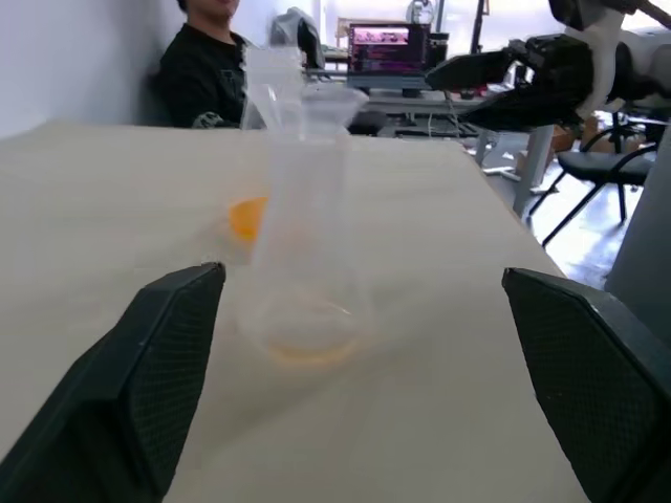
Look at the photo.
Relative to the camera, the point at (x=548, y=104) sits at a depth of 31 cm.
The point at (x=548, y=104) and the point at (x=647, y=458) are 31 cm apart.
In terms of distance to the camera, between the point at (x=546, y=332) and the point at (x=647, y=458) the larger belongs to the point at (x=546, y=332).
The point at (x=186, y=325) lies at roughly 8 cm from the camera.
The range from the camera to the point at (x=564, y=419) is 8 cm.
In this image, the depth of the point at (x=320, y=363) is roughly 25 cm.
